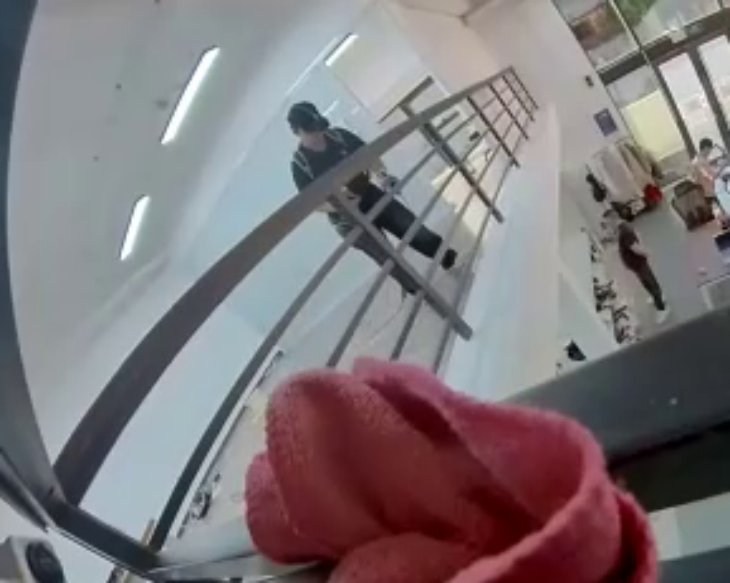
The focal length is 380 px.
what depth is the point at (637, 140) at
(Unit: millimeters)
5450 mm
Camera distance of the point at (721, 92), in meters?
4.407 m
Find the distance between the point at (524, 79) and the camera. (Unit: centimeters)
578.0 cm
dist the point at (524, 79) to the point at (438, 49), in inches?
102.9 in
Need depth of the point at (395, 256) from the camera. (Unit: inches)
58.5 in
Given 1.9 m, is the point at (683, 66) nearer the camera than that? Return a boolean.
false
